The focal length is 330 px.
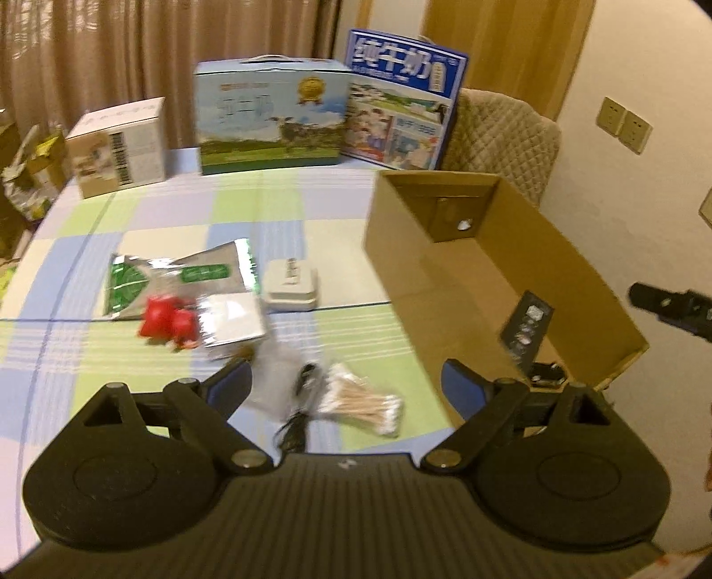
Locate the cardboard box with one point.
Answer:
[450,253]

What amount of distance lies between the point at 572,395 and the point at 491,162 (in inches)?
32.36

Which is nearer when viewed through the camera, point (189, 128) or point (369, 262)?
point (369, 262)

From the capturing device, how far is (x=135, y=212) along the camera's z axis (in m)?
0.464

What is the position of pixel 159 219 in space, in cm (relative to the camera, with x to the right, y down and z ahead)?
(-30.3, -10.5, 46.2)

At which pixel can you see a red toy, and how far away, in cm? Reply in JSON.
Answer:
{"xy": [166, 323], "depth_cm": 31.5}

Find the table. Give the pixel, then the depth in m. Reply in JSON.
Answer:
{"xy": [312, 204], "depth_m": 0.541}

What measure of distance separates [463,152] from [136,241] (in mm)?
714

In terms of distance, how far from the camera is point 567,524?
0.036 meters

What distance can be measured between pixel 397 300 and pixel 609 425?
1.115 feet

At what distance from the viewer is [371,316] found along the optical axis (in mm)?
403

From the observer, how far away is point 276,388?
313 mm

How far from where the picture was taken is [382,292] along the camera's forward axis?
0.433 meters

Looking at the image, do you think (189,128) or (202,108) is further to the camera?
(189,128)

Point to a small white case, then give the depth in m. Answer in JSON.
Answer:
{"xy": [291, 285], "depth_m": 0.381}

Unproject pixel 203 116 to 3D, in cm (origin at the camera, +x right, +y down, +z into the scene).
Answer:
(-24.7, -28.6, 47.2)

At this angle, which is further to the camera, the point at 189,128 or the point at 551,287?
the point at 189,128

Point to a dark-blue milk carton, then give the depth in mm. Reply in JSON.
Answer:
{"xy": [403, 100], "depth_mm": 559}

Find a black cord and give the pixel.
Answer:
[301, 414]

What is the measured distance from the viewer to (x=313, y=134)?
1.886 ft

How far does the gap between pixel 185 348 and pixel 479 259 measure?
0.444 metres

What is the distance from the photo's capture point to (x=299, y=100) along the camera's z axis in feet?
1.684

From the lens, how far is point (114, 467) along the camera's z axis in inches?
1.84
